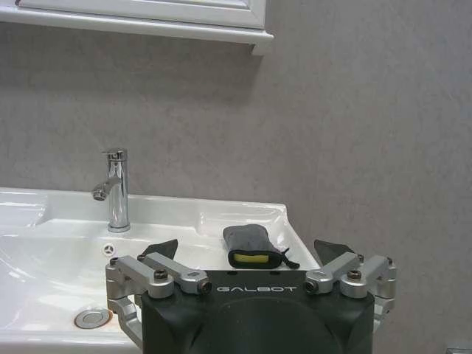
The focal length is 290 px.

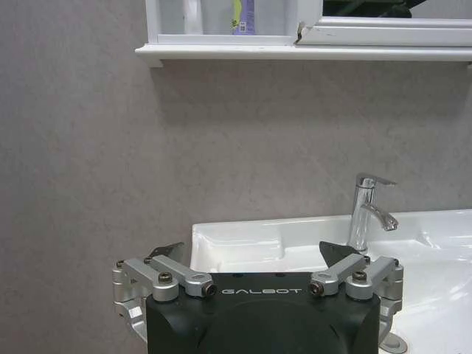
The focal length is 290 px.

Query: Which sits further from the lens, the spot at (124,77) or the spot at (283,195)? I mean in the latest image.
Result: spot at (283,195)
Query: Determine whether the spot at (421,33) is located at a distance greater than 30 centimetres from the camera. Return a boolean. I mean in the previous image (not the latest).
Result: true
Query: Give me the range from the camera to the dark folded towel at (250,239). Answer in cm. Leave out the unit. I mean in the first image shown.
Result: 55.9
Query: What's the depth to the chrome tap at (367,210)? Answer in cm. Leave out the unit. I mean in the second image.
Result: 63.5
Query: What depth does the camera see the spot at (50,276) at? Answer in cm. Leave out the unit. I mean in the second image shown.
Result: 70.7
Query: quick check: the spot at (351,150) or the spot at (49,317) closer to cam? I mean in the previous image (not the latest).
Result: spot at (49,317)
